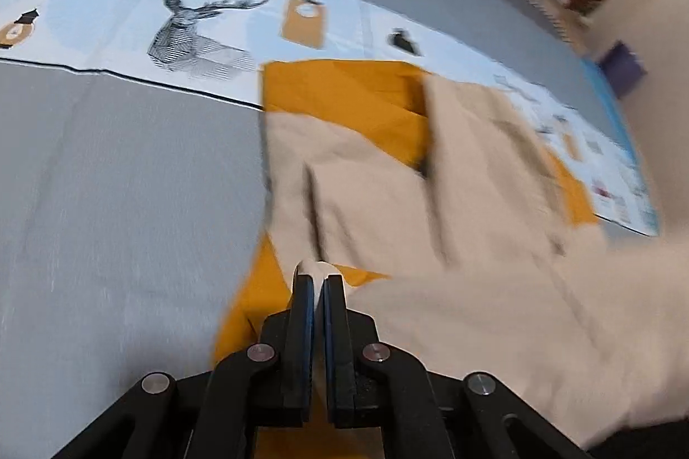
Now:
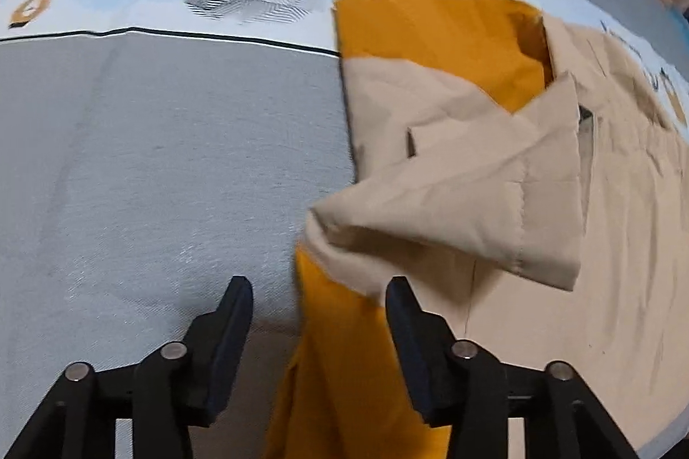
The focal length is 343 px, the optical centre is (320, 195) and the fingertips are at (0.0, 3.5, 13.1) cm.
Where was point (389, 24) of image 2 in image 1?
[301, 86]
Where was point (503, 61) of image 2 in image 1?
[390, 117]
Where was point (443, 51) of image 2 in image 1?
[341, 108]
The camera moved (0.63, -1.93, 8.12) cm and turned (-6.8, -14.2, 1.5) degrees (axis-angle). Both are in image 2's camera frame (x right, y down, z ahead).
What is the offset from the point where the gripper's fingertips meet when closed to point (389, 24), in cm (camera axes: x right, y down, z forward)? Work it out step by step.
In image 1: (301, 86)
Lens distortion: too large to triangulate
Depth ≈ 24.2 cm
Right of the camera ≈ 5.4 cm
Down from the camera ≈ -13.5 cm
From the fingertips = (right, down, depth) - fingertips = (5.4, -13.5, 24.2) - (0.0, 3.5, 13.1) = (5.4, -17.0, 11.1) cm
If I closed now, would that point be between the fingertips? no
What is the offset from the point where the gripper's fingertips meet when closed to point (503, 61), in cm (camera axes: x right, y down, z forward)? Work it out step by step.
In image 1: (390, 117)
Lens distortion: too large to triangulate
Depth ≈ 24.4 cm
Right of the camera ≈ 15.5 cm
Down from the camera ≈ -11.3 cm
From the fingertips = (right, down, depth) - fingertips = (15.5, -11.3, 24.4) - (0.0, 3.5, 13.1) = (15.5, -14.8, 11.3) cm
If I closed now, would that point be between the fingertips? no
